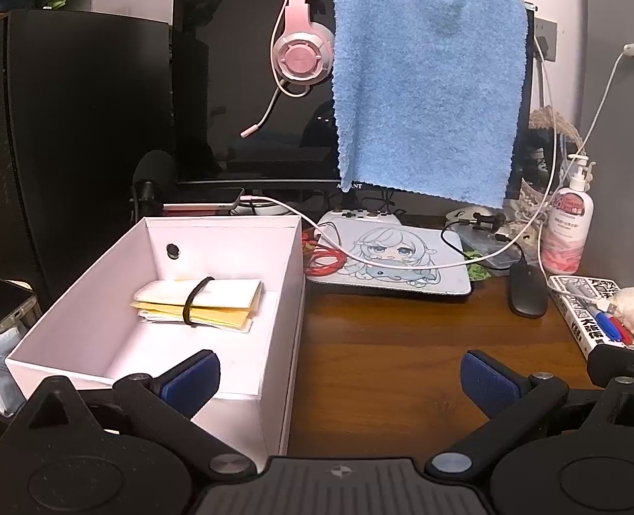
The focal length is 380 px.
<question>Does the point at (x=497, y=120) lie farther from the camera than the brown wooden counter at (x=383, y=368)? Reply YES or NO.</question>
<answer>YES</answer>
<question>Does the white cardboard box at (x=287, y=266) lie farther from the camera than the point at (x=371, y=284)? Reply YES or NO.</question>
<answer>NO</answer>
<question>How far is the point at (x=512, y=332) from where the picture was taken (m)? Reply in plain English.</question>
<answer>The depth of the point at (x=512, y=332) is 0.416 metres.</answer>
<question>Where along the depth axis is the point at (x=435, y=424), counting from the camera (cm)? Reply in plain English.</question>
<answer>From the viewpoint of this photo, the point at (x=435, y=424) is 30.6 centimetres away.</answer>
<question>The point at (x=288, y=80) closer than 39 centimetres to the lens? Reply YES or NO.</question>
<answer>NO</answer>
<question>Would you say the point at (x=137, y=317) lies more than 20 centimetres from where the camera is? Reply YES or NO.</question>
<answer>YES</answer>
